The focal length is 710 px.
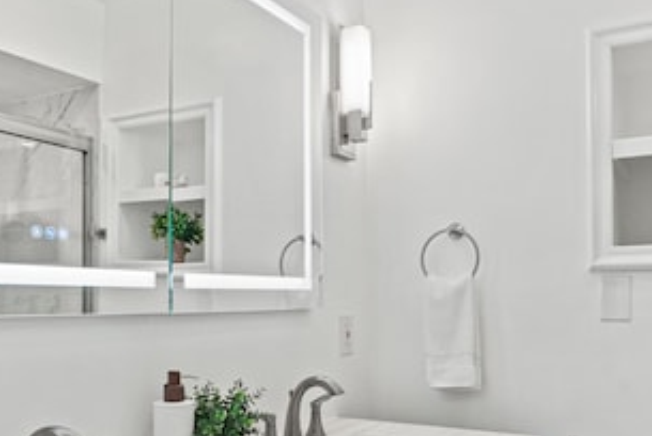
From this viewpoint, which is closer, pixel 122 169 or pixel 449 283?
pixel 122 169

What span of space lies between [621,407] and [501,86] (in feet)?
3.32

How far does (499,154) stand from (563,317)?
1.73ft

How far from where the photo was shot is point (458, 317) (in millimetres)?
2125

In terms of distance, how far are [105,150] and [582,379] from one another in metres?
1.45

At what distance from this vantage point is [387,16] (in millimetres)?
2458

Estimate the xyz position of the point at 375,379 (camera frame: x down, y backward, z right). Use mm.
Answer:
(544, -2331, 164)

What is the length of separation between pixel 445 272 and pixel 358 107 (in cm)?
58

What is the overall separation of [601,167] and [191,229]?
1.18 metres

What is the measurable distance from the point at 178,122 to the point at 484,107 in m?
1.05

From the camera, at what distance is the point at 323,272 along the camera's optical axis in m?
2.11

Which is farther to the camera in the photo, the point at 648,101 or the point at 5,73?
the point at 648,101

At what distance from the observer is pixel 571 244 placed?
6.74 ft

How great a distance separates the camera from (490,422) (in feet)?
6.95

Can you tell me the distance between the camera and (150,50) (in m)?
1.53

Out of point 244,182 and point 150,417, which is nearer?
point 150,417

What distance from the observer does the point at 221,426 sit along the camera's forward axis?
1.41 meters

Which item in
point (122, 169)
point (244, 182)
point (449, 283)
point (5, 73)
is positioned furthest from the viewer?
point (449, 283)

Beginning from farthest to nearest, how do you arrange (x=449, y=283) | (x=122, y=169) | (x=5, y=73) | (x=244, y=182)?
(x=449, y=283), (x=244, y=182), (x=122, y=169), (x=5, y=73)

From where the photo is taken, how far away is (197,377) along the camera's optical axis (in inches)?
61.9

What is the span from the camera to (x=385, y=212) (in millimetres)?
2378

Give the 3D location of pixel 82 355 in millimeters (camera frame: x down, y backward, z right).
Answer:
(259, -1302, -455)

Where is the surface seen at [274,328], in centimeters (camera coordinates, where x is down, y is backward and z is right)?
(30, -188, -14)
